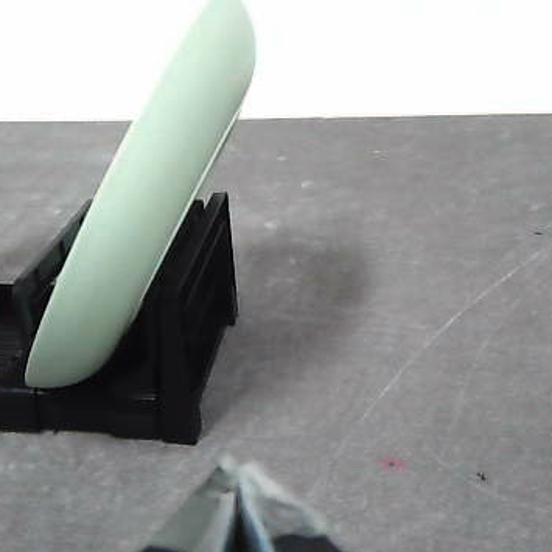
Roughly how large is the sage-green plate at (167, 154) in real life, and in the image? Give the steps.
Actual span ≈ 17.2 cm
Edge pixels: (48, 386), (242, 6)
Span in pixels = √((242 − 48)² + (386 − 6)²) = 427 px
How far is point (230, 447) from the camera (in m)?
0.321
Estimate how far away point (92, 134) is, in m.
0.738
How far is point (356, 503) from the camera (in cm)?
28.6
